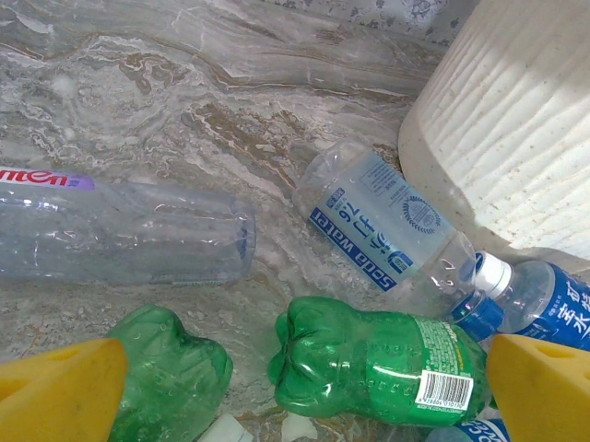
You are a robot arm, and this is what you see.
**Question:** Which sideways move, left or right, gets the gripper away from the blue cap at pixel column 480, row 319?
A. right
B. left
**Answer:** B

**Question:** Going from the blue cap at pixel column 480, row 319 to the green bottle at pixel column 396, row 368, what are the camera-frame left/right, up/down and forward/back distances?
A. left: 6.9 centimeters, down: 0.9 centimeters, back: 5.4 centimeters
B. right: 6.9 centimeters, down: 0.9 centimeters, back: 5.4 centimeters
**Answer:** A

